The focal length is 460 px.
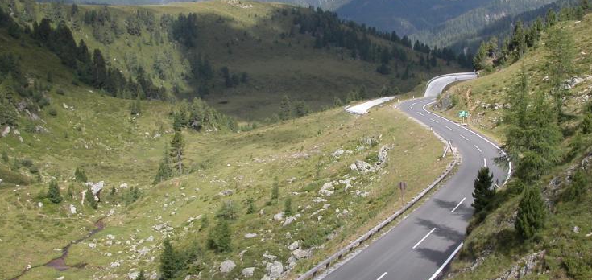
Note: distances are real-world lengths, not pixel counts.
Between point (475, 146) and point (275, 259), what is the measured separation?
31502mm

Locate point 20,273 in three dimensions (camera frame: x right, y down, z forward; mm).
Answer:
(-30028, 14679, 51622)

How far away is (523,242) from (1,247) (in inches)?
2269

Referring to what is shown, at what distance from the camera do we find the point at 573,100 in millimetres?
54798

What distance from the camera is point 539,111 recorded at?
2936cm

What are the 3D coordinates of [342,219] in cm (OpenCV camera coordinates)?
(412, 697, 4009)

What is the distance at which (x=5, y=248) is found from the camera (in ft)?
183

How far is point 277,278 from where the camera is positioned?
3171cm

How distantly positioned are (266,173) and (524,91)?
40.4m

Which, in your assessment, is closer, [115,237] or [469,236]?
[469,236]

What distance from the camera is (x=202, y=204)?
2457 inches

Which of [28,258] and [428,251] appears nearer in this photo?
[428,251]

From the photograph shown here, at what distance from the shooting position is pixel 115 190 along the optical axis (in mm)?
80930

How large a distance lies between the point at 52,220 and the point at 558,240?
64311 mm

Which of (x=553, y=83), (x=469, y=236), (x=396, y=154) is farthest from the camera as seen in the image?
(x=396, y=154)

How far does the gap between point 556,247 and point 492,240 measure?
4.42 m

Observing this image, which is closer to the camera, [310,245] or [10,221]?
[310,245]

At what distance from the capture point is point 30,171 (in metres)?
82.3

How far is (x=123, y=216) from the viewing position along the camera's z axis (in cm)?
6610

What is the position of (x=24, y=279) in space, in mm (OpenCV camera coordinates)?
(-28540, 14753, 49762)

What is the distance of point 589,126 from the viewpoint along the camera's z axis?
3442cm

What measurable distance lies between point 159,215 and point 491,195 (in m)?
45.3

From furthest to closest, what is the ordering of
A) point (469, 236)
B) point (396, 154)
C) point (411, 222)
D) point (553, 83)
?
point (396, 154) → point (553, 83) → point (411, 222) → point (469, 236)
